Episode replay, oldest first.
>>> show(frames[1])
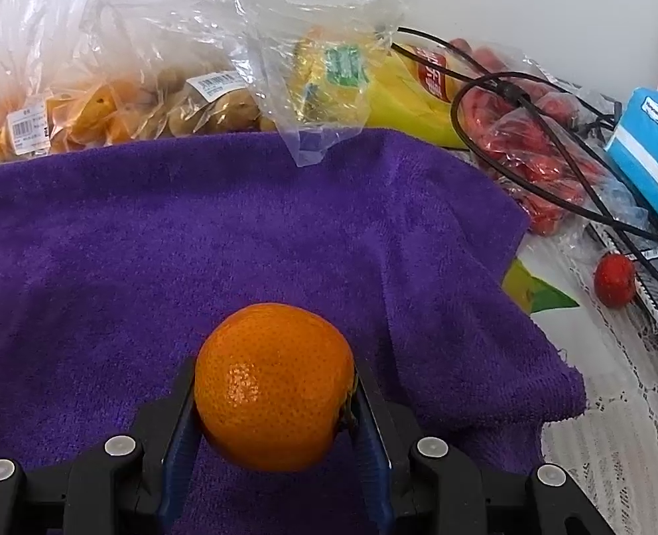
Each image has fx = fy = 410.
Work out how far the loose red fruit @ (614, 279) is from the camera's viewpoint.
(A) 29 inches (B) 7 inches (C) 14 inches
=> B
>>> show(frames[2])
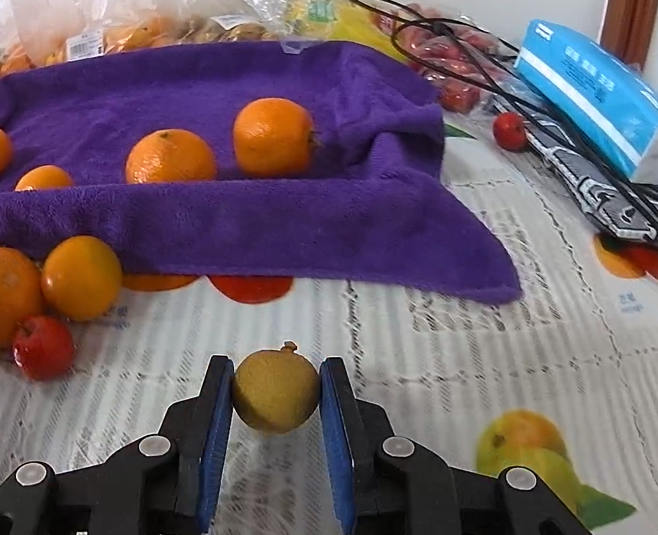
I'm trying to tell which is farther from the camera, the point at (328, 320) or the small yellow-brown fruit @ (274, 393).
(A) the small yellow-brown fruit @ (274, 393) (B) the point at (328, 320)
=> B
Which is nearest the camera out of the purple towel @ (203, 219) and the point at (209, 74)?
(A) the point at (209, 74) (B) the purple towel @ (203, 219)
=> B
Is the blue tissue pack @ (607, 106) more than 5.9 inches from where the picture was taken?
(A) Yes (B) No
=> A
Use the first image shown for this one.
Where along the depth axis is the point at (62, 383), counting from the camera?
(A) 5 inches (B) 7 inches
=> A
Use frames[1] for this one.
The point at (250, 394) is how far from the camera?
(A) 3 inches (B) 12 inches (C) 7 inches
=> A
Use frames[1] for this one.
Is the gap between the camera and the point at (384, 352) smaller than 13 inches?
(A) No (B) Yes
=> B
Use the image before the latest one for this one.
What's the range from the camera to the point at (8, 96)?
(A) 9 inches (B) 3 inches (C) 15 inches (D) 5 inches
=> A
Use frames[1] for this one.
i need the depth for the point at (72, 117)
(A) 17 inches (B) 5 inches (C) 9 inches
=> C
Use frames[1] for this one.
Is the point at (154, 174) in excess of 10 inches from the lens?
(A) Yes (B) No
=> B
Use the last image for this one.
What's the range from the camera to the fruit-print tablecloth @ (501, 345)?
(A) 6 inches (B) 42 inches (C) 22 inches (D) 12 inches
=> A
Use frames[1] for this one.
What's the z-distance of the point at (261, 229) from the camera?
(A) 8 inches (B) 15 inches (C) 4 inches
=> A
